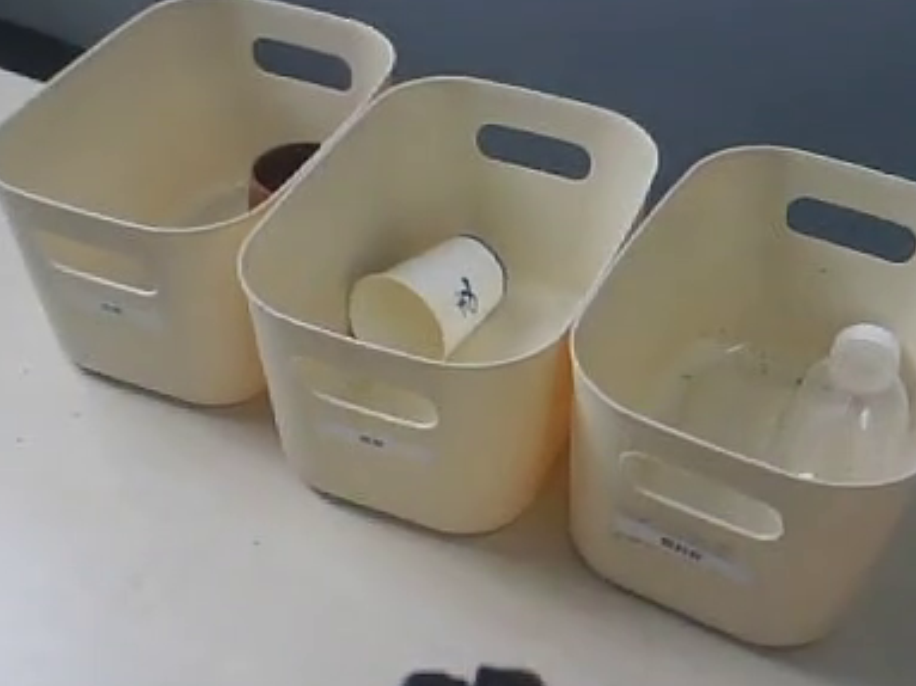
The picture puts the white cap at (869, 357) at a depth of 61.9 centimeters.
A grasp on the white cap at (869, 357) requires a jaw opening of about 3.6 centimeters.
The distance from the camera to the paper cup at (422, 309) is 69.8 centimeters.
